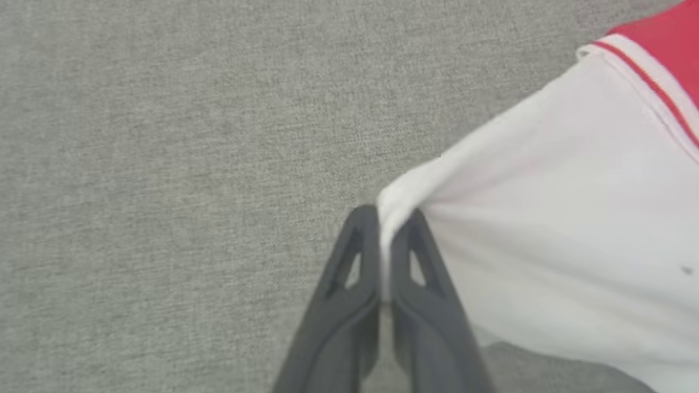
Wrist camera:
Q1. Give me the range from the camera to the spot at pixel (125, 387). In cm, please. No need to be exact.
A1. 17

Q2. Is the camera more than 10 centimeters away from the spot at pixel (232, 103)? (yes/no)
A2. Yes.

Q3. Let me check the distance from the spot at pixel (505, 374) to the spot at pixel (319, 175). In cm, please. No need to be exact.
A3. 9

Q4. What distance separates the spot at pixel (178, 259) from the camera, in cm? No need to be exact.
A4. 18

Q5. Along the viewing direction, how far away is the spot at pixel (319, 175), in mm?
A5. 184

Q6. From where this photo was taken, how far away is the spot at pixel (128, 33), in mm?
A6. 225

